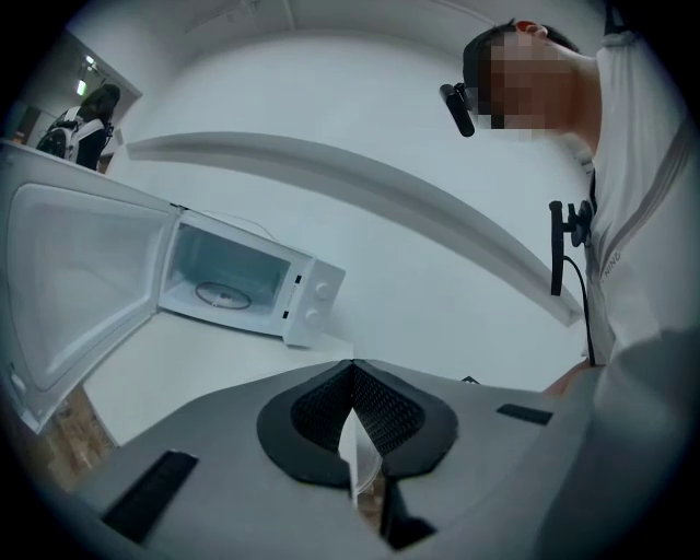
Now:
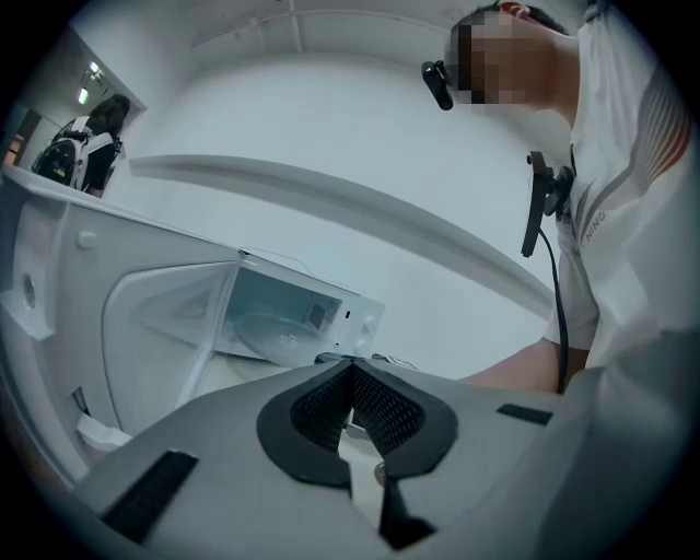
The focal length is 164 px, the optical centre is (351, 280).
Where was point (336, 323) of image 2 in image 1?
[285, 288]
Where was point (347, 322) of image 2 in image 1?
[298, 287]
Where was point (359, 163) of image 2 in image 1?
[337, 126]
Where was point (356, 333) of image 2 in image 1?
[308, 300]
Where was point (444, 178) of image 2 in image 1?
[435, 141]
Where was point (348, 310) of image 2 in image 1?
[298, 274]
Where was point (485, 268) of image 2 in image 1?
[484, 246]
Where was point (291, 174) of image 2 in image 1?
[270, 143]
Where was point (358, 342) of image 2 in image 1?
[309, 311]
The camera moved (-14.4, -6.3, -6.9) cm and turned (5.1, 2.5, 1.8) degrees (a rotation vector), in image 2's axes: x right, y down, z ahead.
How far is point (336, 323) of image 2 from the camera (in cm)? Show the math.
Same point in image 1: (285, 288)
Lens distortion: small
Without the rotation = (285, 288) rotated by (-5.1, -2.5, -1.8) degrees = (276, 305)
Disparity in x = 276 - 336 = -60 px
Pixels from centre = 276 - 351 = -75 px
Depth = (focal length * move right - pixels from centre * move ahead) / disparity = (164 * (-14.4) - (-75) * (-6.9)) / (-60) = (-2361.6 - 517.5) / (-60) = -2879.1 / (-60) = 48.0 cm
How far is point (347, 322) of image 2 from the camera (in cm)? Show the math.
Same point in image 1: (298, 287)
Lens distortion: small
Without the rotation = (298, 287) rotated by (-5.1, -2.5, -1.8) degrees = (290, 304)
Disparity in x = 290 - 347 = -57 px
Pixels from centre = 290 - 351 = -61 px
Depth = (focal length * move right - pixels from centre * move ahead) / disparity = (164 * (-14.4) - (-61) * (-6.9)) / (-57) = (-2361.6 - 420.9) / (-57) = -2782.5 / (-57) = 48.8 cm
